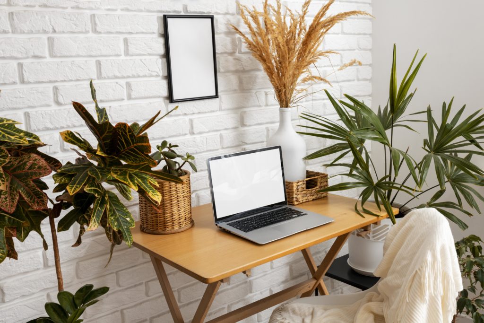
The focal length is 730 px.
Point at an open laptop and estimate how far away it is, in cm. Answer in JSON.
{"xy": [256, 197], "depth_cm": 251.8}
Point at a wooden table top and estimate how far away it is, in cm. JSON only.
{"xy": [241, 252], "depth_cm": 220.3}
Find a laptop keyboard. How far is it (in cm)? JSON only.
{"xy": [265, 219], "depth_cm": 244.0}
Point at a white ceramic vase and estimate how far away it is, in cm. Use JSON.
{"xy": [289, 147], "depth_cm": 262.9}
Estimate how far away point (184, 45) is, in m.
2.563
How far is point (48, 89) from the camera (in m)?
2.311
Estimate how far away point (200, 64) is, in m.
2.614
